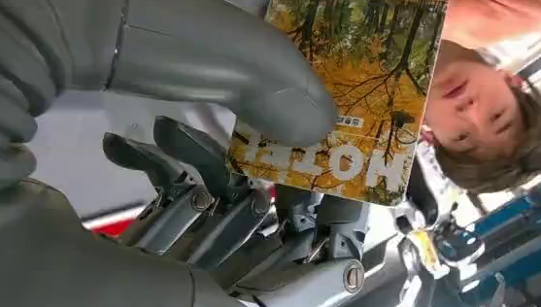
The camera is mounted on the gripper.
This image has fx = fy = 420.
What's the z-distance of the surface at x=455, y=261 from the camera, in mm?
Maybe 1632 millimeters.

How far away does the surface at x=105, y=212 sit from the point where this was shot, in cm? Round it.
217 centimeters, roughly.

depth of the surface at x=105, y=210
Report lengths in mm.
It's 2167 millimeters away.

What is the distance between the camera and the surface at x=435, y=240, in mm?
Depth: 1677 millimeters.

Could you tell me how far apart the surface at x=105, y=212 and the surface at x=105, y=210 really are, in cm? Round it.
That's roughly 1 centimeter.

